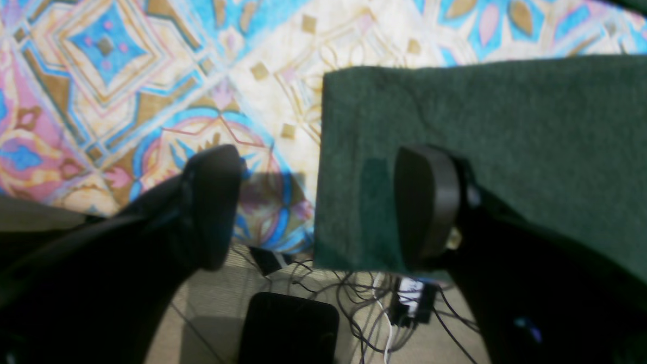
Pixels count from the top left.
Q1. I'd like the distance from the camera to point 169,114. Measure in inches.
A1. 6.3 inches

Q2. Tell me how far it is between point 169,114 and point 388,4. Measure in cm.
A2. 12.6 centimetres

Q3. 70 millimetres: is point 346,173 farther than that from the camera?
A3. yes

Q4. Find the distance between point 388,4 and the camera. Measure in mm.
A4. 143 millimetres

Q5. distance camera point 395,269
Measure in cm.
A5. 15.9 centimetres

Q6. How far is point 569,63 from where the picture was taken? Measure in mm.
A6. 141 millimetres

